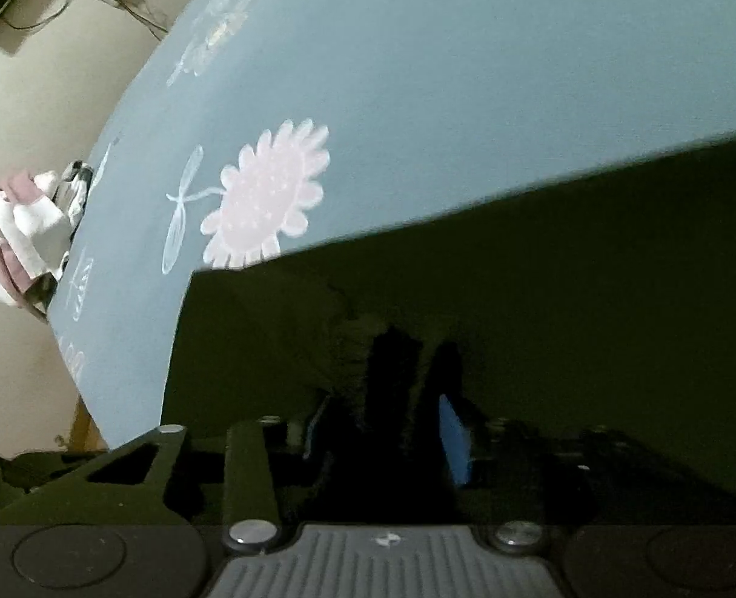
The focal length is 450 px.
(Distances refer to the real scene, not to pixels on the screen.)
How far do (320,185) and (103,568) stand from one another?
10.15 inches

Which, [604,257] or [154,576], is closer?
[154,576]

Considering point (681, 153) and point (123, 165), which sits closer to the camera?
point (681, 153)

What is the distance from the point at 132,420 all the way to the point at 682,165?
0.426 m

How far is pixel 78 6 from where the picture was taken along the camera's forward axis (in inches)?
51.20

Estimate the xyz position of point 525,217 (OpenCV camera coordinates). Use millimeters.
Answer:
(61, -32, 167)

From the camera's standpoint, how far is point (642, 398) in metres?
0.120

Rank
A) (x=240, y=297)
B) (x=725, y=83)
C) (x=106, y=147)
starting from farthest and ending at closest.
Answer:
(x=106, y=147), (x=240, y=297), (x=725, y=83)

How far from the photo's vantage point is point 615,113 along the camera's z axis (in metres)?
0.165

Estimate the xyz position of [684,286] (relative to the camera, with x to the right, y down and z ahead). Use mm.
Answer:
(102, -4, 120)

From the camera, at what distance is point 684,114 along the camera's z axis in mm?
143

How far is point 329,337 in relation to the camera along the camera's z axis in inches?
7.06

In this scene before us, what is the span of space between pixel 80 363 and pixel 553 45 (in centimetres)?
61.4

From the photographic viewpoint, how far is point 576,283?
0.480ft

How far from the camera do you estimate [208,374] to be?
0.235 m

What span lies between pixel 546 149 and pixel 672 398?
0.121 meters

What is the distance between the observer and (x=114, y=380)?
40.7cm

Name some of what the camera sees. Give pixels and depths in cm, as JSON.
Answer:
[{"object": "garment", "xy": [585, 335], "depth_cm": 13.9}]
